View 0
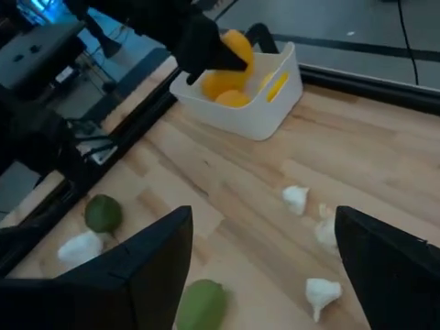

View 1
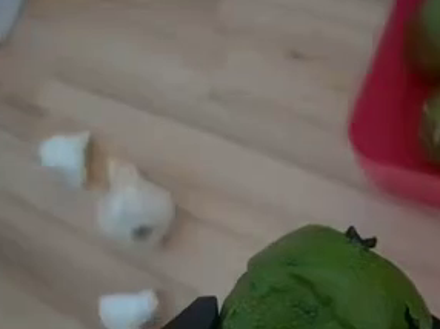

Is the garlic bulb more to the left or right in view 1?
left
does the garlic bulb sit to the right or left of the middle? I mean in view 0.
right
